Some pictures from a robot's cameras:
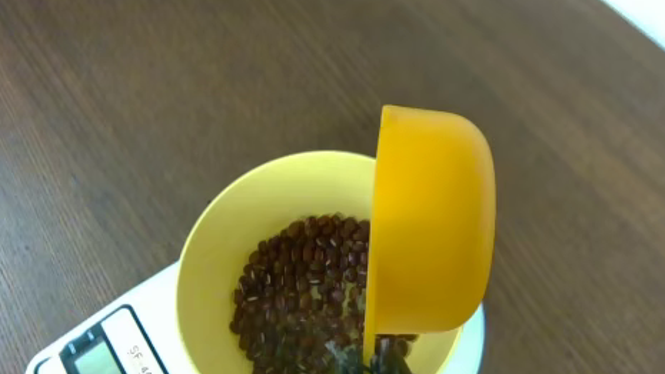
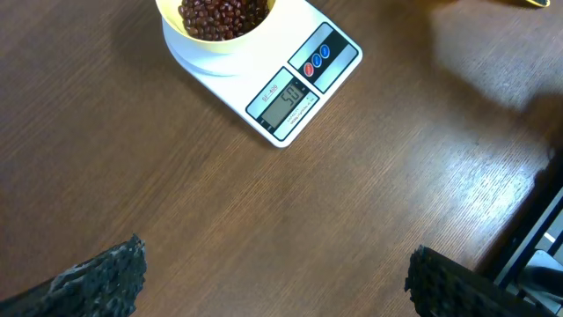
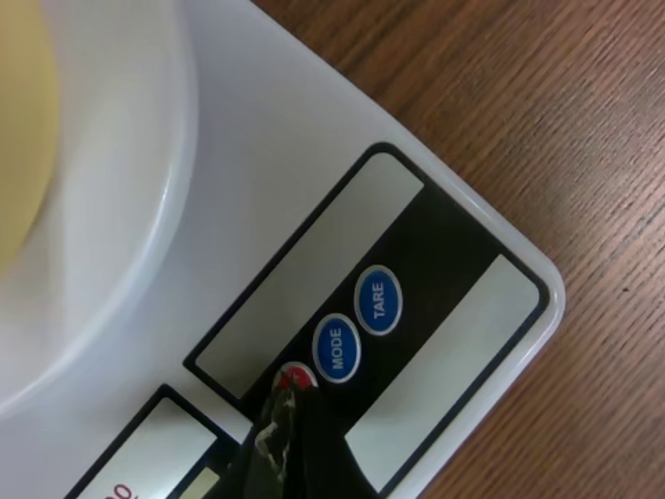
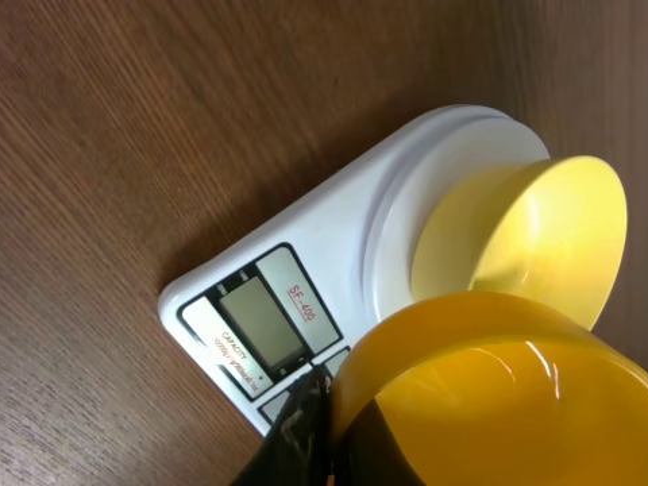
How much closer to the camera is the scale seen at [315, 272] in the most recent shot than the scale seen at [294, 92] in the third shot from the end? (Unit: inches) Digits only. 4.7
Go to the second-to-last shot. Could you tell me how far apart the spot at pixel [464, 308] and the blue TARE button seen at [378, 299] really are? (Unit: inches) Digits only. 0.8
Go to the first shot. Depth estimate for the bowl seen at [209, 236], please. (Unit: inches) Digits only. 8.2
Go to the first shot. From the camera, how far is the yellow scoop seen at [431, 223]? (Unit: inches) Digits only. 3.7
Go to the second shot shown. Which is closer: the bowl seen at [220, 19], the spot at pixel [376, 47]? bowl seen at [220, 19]
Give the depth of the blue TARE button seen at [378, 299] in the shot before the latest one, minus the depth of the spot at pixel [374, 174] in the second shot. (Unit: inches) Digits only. -8.9
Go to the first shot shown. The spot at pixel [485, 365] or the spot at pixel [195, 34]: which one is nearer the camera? spot at pixel [485, 365]
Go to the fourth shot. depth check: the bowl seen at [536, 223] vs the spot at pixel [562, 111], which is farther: spot at pixel [562, 111]
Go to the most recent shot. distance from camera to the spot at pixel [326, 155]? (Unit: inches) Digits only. 8.4
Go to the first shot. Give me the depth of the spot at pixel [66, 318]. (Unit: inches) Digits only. 10.7
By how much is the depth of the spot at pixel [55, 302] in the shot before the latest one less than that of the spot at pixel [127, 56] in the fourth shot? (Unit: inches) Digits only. 2.9
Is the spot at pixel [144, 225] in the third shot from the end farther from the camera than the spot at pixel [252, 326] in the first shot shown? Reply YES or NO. YES.
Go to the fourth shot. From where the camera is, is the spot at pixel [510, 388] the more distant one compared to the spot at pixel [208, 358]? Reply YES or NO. NO.
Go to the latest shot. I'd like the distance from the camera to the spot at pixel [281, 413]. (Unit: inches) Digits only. 3.0
